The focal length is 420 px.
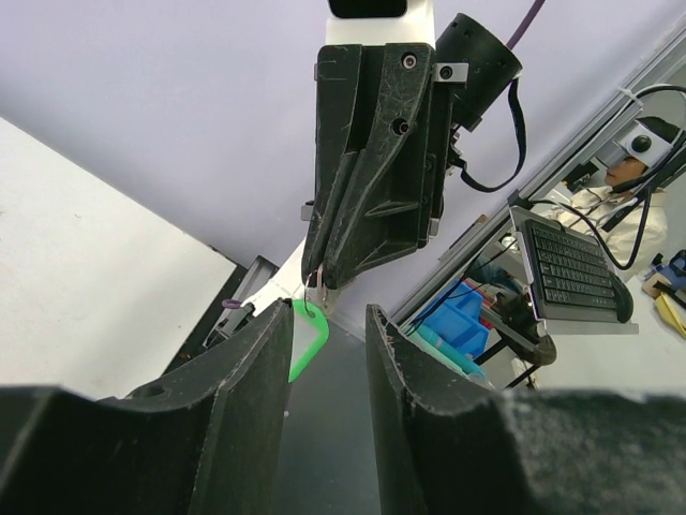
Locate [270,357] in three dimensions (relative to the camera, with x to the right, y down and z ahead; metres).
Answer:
(-0.018, 0.024, 0.107)

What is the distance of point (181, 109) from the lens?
0.698m

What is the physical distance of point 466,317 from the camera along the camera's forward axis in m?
1.023

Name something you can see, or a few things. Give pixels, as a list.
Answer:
- keyring (309, 339)

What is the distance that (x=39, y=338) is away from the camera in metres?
0.506

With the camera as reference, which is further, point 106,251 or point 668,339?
point 668,339

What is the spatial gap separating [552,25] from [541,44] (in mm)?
25

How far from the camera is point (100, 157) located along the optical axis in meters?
0.763

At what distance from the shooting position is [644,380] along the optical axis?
7.138ft

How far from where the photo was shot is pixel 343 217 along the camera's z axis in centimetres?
17.1

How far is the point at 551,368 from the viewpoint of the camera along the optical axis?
275.7 centimetres

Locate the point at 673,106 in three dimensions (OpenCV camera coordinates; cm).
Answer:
(43.7, -20.4, 54.7)

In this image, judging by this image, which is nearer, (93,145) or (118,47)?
(118,47)

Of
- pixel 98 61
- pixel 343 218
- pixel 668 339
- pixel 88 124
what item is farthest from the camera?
pixel 668 339

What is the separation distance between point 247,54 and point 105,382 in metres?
0.503

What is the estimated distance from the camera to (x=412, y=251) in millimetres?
216

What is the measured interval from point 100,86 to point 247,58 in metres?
0.264

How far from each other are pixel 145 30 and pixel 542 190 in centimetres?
65.8
